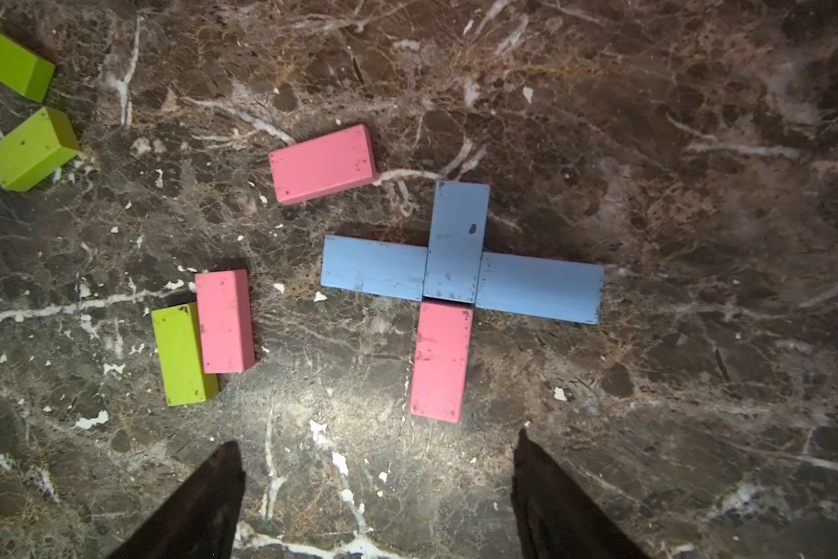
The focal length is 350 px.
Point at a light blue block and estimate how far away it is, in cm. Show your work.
Pixel: (538, 287)
Edges: (480, 278), (601, 295)
Size in the image = sqrt((601 - 480)^2 + (295 - 278)^2) = 122 px
Physical size ≈ 6.0 cm
Depth = focal length * physical size / size in the image = 350 * 6.0 / 122 = 17.2 cm
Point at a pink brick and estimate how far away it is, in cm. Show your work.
Pixel: (221, 289)
Edges: (199, 324), (250, 319)
Size in the image = sqrt((250 - 199)^2 + (324 - 319)^2) = 51 px
Physical size ≈ 3.2 cm
Depth = focal length * physical size / size in the image = 350 * 3.2 / 51 = 22.0 cm
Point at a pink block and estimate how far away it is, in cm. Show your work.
Pixel: (326, 165)
Edges: (273, 179), (371, 152)
Size in the image = sqrt((371 - 273)^2 + (179 - 152)^2) = 102 px
Physical size ≈ 6.1 cm
Depth = focal length * physical size / size in the image = 350 * 6.1 / 102 = 20.9 cm
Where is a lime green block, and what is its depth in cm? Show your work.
Pixel: (9, 61)
Edges: (0, 81), (20, 45)
Size in the image = sqrt((20 - 0)^2 + (81 - 45)^2) = 41 px
Physical size ≈ 2.8 cm
Depth = focal length * physical size / size in the image = 350 * 2.8 / 41 = 23.9 cm
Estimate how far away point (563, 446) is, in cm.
19.2
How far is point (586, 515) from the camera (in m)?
0.068
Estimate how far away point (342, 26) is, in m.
0.209
